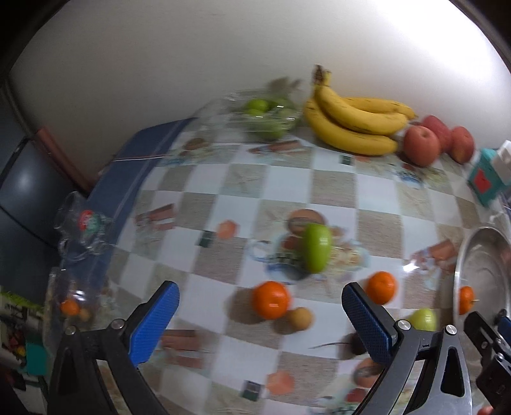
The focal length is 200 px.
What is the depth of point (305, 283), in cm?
21.0
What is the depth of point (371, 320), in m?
0.072
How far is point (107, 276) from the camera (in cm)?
26.5
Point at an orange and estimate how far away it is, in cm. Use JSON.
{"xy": [270, 297], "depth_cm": 17.8}
